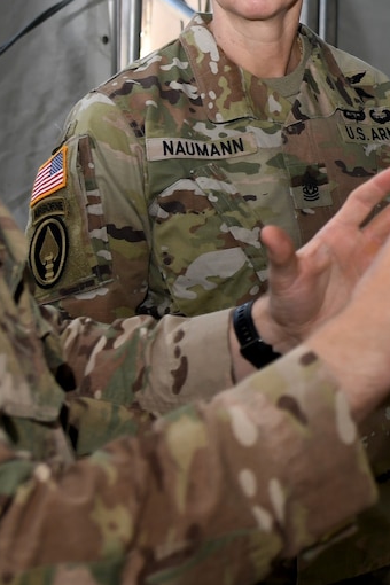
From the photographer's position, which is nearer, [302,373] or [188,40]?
[302,373]

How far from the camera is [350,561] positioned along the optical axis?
181cm

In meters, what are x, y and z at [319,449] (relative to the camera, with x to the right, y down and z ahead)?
(0.10, 0.12, 0.94)

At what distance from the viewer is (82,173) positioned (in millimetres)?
1759

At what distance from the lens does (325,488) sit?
943mm

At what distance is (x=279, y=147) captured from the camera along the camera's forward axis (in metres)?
1.89

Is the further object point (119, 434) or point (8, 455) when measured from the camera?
point (119, 434)

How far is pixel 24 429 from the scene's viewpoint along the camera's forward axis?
1.02 meters

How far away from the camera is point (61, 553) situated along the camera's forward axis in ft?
2.87

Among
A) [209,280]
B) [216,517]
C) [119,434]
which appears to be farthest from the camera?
[209,280]

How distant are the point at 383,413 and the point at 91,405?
672mm

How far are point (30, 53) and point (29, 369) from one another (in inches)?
107

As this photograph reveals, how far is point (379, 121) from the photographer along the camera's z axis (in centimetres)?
203

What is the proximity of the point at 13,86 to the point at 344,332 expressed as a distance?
282cm

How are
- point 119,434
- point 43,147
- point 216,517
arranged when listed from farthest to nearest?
1. point 43,147
2. point 119,434
3. point 216,517

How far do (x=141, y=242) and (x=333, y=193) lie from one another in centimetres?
33

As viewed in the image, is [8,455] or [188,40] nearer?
[8,455]

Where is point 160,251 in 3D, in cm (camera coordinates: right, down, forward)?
(-5, -6, 181)

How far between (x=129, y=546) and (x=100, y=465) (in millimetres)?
65

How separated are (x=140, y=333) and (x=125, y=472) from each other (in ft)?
1.69

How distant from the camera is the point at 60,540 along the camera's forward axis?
0.88m

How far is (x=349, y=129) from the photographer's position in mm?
1964

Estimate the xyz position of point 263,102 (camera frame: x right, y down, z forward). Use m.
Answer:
(0.11, -0.31, 1.92)
